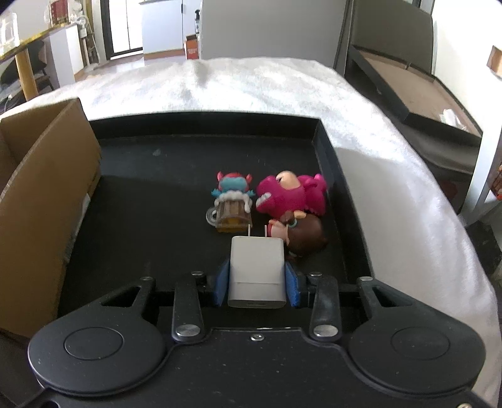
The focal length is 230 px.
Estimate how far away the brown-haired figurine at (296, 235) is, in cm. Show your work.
Real span ≈ 3.2 cm
Opposite edges: (286, 211), (304, 255)
Apparent span = sqrt((304 - 286)^2 + (255 - 211)^2) = 48 px
Depth = focal length * real span / apparent span = 230 * 3.2 / 48 = 15.3 cm
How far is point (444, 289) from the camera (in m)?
0.141
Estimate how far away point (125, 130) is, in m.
0.231
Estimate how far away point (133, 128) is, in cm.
23.1
